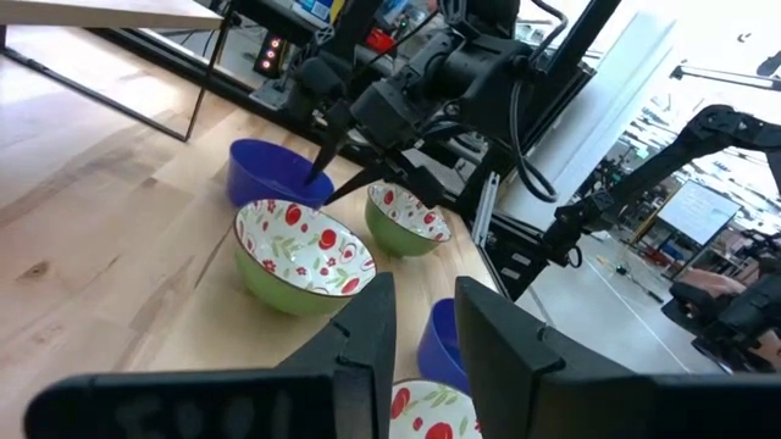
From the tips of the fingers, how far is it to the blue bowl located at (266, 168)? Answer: Approximately 38.8 cm.
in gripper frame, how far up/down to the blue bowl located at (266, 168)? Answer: Down by 4.0 cm.
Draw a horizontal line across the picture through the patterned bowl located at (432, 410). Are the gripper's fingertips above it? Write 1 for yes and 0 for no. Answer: 1.
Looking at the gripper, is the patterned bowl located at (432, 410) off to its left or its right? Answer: Right.
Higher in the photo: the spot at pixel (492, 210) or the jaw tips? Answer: The spot at pixel (492, 210).
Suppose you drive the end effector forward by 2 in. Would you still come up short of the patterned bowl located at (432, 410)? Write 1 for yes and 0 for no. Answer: 1
